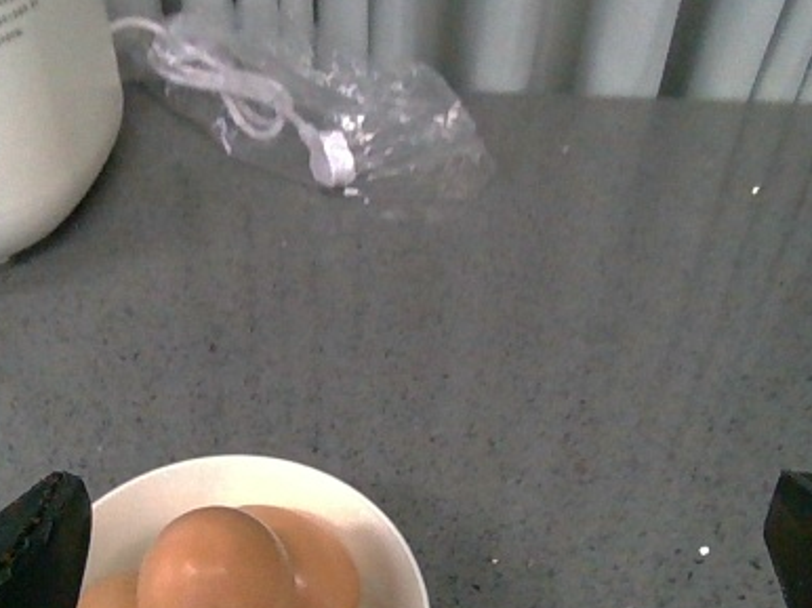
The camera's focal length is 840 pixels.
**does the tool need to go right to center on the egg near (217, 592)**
No.

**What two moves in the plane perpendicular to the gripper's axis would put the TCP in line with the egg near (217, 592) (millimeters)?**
Shift 40mm left and 94mm down.

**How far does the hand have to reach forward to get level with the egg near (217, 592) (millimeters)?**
Around 68mm forward.

